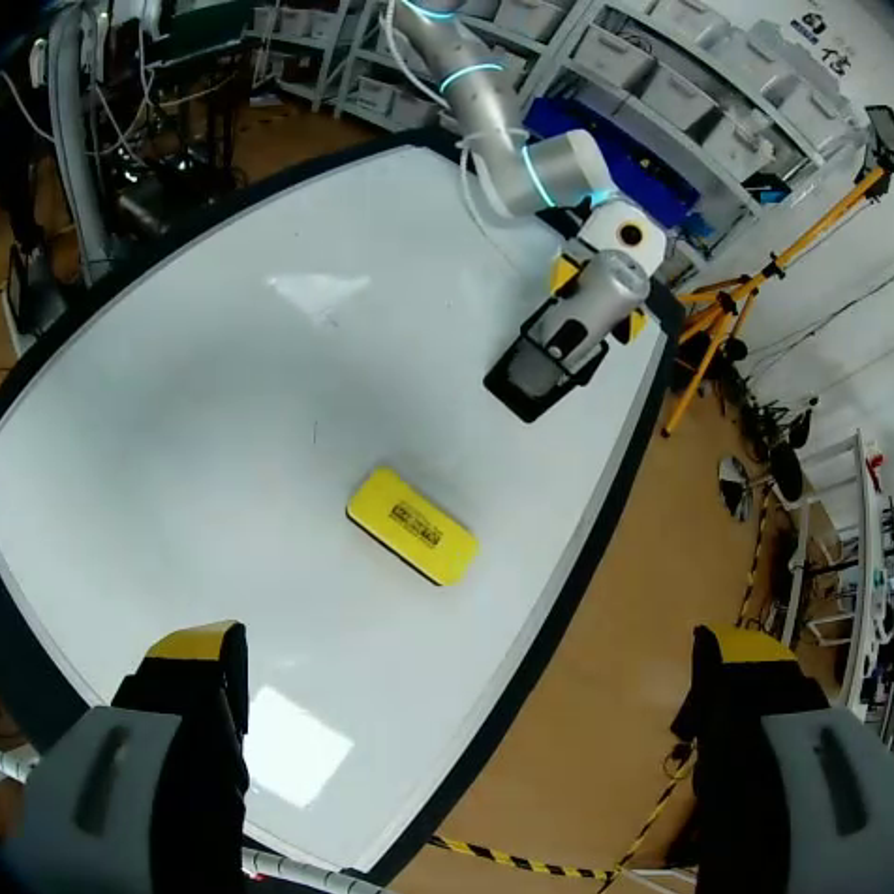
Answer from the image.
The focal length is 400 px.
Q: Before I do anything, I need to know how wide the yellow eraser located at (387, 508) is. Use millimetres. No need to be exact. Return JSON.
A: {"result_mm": 51}
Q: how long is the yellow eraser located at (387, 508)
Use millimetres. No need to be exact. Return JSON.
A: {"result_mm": 111}
